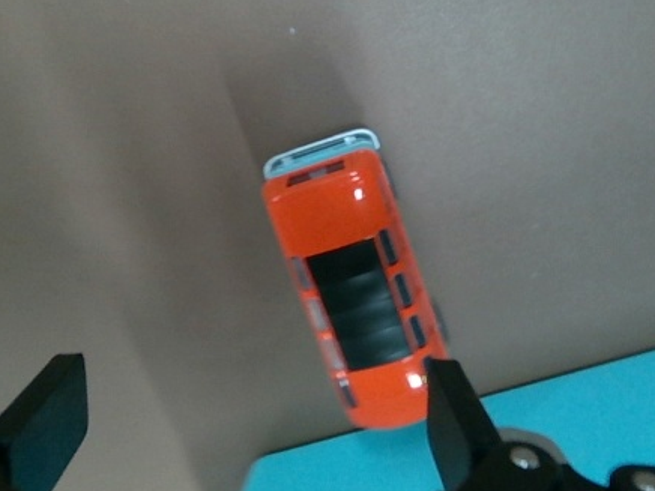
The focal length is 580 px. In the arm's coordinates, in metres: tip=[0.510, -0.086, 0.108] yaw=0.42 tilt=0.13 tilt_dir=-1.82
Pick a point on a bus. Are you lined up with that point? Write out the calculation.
Bus: pixel (346, 287)
Going straight down, the gripper lands at: (285, 279)
Gap right in the picture: about 0.024 m
Gap up in the picture: about 0.000 m
Picture right, in the arm's axes = (cos(yaw), sin(yaw)) = (cos(0.42), sin(0.42)) = (0.913, 0.408)
Picture up, in the arm's axes = (-sin(yaw), cos(yaw)) = (-0.408, 0.913)
Move = gap right * picture right + gap up * picture up = 0.024 * (0.913, 0.408) + 0.000 * (-0.408, 0.913) = (0.022, 0.010) m
Target = tip + move = (0.510, -0.086) + (0.022, 0.010) = (0.532, -0.076) m
Length of the move = sqrt(0.022^2 + 0.010^2) = 0.024 m
Lined up (within 0.02 m)? 0.024 >= 0.02, so no
